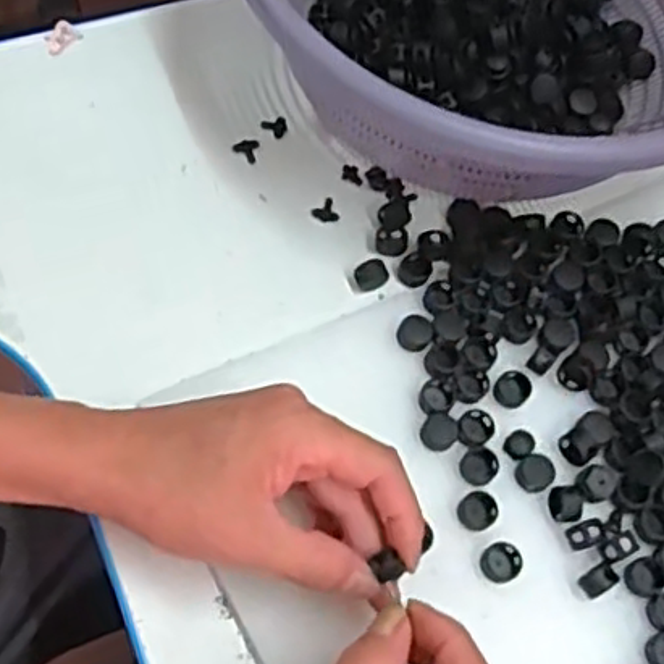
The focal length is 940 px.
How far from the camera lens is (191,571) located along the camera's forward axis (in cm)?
41.3

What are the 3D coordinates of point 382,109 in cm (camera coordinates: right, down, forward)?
(2.1, -9.8, 41.9)

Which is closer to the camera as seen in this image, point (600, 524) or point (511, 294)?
point (600, 524)

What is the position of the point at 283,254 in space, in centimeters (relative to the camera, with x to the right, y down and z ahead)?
(-2.6, -4.1, 49.7)

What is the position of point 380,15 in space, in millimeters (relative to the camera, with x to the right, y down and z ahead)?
(27, -181, 543)

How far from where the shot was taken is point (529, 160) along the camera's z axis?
0.414m

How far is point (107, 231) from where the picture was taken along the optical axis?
0.488 metres

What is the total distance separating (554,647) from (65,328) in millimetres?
274

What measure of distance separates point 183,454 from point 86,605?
0.966 feet

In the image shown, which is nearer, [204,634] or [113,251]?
[204,634]

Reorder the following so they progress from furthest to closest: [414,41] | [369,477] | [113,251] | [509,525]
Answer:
[414,41] > [113,251] > [509,525] > [369,477]

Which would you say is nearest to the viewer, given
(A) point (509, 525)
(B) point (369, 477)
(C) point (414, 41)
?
(B) point (369, 477)

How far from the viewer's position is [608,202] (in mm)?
531

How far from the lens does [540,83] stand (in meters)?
0.541

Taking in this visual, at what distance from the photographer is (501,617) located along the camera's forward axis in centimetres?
41.8

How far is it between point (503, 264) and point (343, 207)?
92 mm

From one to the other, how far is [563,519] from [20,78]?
378 millimetres

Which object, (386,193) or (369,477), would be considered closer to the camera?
(369,477)

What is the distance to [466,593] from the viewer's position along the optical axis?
1.380 ft

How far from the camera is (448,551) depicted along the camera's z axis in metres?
0.427

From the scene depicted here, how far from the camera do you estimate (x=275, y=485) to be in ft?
1.196

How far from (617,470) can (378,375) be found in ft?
0.396

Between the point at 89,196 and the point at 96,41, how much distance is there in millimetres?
111
